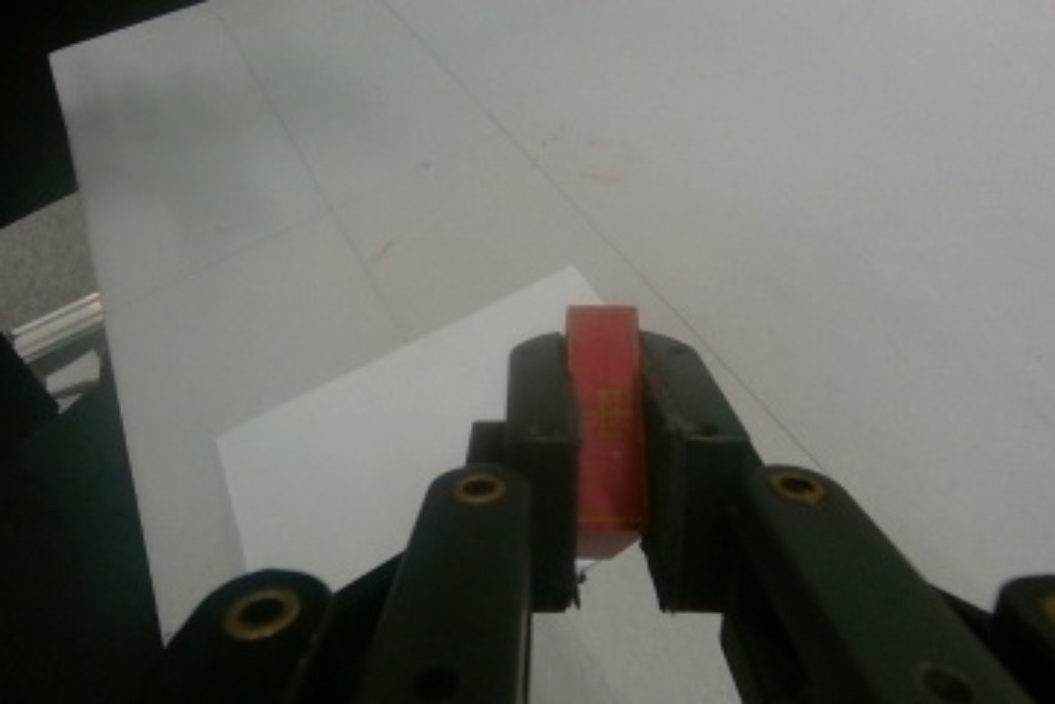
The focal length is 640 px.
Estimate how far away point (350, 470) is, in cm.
21.7
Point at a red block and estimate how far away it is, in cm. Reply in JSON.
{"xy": [605, 344], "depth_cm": 9.9}
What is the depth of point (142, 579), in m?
0.212
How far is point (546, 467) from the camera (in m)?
0.077
